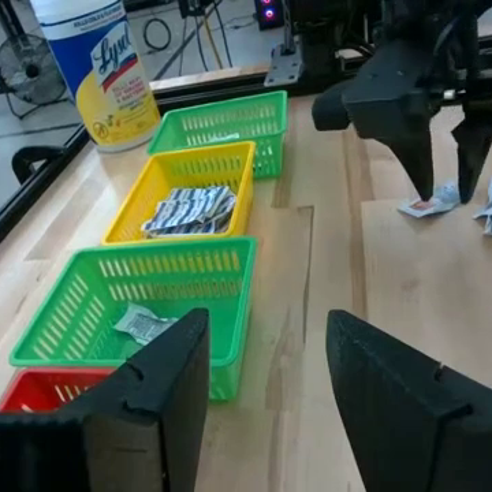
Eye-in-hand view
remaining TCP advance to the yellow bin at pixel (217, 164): 14.3 inches.
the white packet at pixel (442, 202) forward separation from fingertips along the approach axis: 11.2 inches.
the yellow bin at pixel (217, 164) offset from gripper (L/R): Left by 0.9 inches.
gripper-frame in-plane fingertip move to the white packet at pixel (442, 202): Right by 6.9 inches, down by 1.5 inches.
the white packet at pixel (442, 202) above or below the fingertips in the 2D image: Above.
